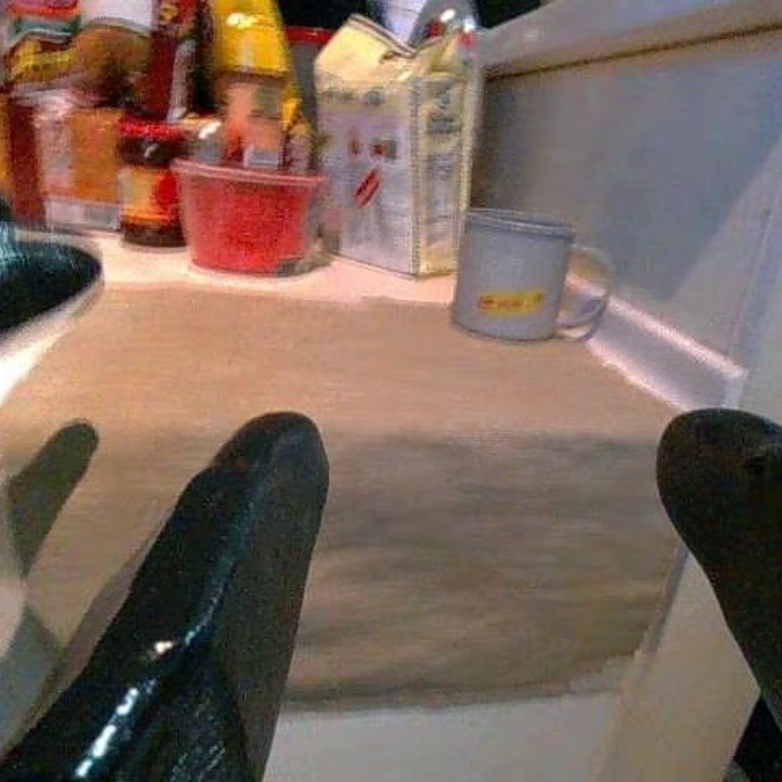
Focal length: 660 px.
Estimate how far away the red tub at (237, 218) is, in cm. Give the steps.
Actual size ≈ 10.8 cm
Opposite edges: (183, 212), (314, 228)
Size in the image = √((314 - 183)² + (228 - 212)²) = 132 px
Distance = focal length × actual size / size in the image = 660 × 10.8 / 132 = 54.0 cm
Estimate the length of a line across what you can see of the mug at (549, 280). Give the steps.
Actual size ≈ 12.0 cm
Opposite edges: (458, 268), (612, 289)
Size in the image = √((612 - 458)² + (289 - 268)²) = 155 px
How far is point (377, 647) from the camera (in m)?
0.358
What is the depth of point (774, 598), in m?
0.076
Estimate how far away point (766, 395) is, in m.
0.357
